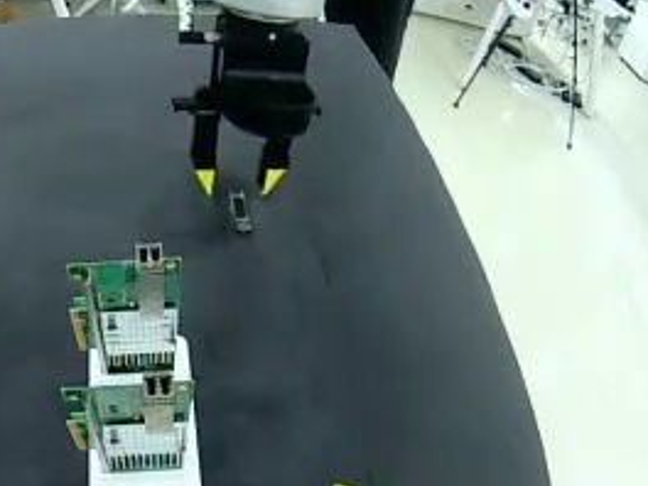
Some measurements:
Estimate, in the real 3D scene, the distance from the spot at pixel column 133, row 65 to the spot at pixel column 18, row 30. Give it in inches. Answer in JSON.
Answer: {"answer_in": 9.5}
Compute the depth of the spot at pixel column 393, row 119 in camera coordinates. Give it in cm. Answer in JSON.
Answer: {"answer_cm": 68.9}
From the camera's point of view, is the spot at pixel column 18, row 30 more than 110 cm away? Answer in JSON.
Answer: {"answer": false}
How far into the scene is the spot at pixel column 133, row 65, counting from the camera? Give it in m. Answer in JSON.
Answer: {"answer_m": 0.658}
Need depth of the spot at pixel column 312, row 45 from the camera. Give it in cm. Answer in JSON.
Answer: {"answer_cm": 78.4}
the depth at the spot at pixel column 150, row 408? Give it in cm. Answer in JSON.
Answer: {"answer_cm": 23.7}
